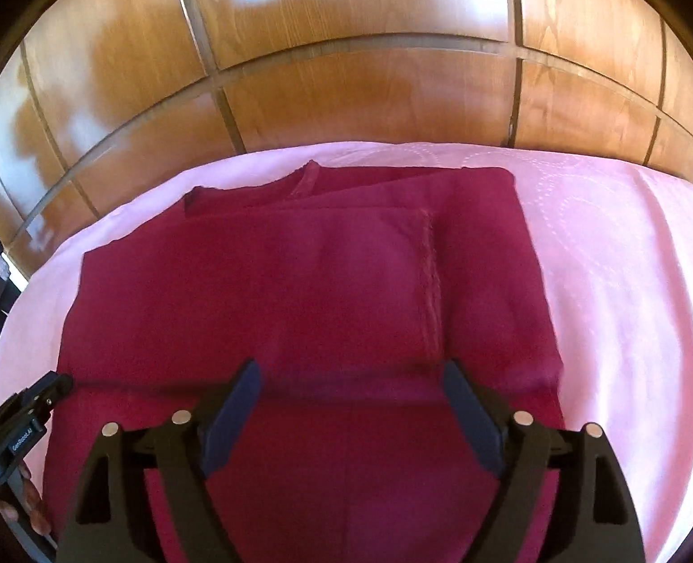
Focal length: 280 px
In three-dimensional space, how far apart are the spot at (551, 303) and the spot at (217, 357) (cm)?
Around 19.0 centimeters

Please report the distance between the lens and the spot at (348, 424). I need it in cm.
Around 10.6 centimeters

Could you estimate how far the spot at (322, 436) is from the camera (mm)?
Around 103 millimeters

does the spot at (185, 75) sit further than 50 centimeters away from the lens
No

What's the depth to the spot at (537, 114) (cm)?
Around 26.8 centimeters

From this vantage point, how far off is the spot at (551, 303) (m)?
Around 0.134 meters

